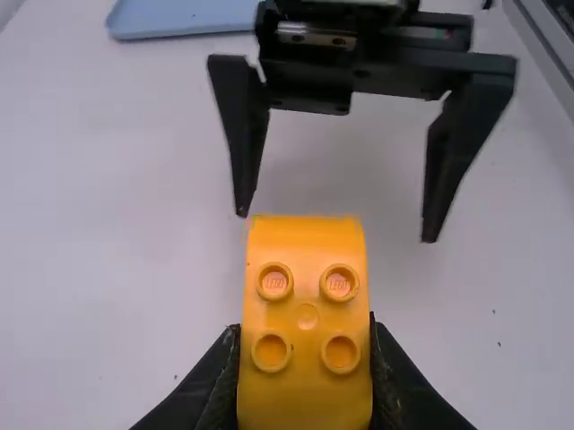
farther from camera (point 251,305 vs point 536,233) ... point 536,233
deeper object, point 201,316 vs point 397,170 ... point 397,170
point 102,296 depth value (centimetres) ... 26
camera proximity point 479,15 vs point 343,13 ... point 343,13
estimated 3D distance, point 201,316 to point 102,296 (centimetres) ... 8
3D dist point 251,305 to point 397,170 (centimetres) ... 24
